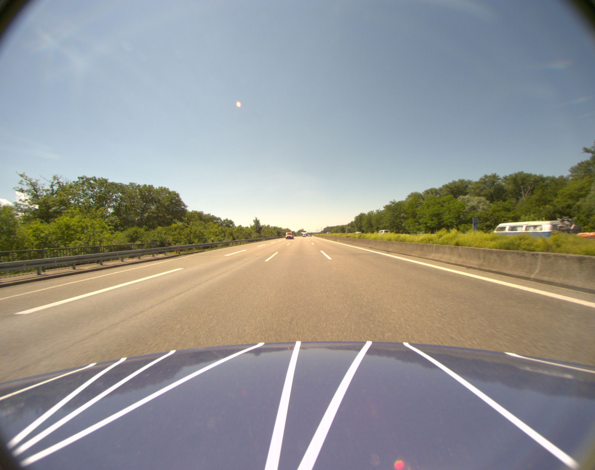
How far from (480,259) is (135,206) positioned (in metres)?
62.4

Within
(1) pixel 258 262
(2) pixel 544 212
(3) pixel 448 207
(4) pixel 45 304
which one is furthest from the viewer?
(3) pixel 448 207

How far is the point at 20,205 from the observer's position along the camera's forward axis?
33754 millimetres

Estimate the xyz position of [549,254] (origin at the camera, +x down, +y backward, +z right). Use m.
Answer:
(0.51, -6.21, 7.46)

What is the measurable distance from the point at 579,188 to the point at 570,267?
79762mm

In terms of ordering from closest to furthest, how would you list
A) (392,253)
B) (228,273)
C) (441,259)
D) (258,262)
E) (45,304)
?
1. (45,304)
2. (228,273)
3. (441,259)
4. (258,262)
5. (392,253)

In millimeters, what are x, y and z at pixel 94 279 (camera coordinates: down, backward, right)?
(1756, -8707, -8502)

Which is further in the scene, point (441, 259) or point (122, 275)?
point (441, 259)

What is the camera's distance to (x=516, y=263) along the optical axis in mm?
6774

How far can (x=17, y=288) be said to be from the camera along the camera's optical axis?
737 centimetres

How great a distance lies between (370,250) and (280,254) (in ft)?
24.8

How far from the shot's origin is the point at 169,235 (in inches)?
892

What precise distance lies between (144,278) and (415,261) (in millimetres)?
12776

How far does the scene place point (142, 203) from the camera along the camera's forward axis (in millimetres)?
46537

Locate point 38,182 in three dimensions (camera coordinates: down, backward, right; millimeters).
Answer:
(-8593, -32830, -40808)

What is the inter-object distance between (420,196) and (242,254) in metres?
62.9

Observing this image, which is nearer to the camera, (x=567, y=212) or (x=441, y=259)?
(x=441, y=259)

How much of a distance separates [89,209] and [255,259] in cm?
5189

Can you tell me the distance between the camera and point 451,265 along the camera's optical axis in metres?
9.42

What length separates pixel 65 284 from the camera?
308 inches

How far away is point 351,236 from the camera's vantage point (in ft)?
103

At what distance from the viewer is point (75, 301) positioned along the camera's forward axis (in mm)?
5699

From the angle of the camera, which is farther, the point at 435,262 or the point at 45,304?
the point at 435,262
